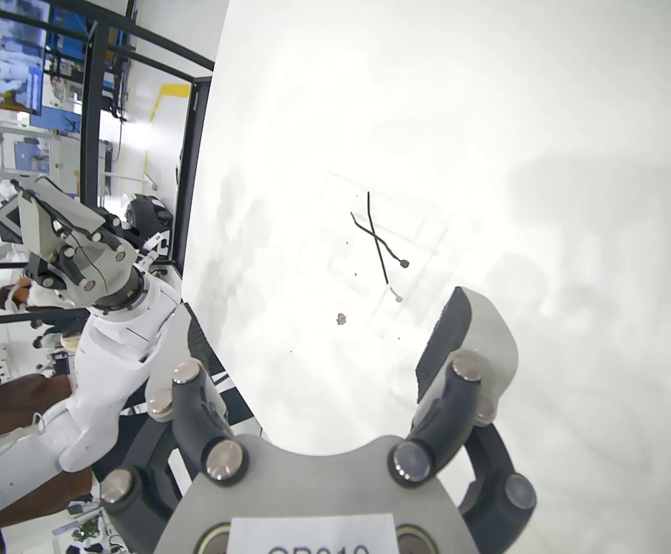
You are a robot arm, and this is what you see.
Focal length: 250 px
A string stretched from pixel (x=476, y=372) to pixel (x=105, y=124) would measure 384 centimeters.
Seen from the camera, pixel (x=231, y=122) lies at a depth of 37 centimeters.
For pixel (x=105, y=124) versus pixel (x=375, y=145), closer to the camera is pixel (x=375, y=145).
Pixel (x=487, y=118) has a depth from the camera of 16 centimeters.
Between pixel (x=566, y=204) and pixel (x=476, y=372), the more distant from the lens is pixel (x=566, y=204).
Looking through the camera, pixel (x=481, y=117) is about 16 centimeters away.
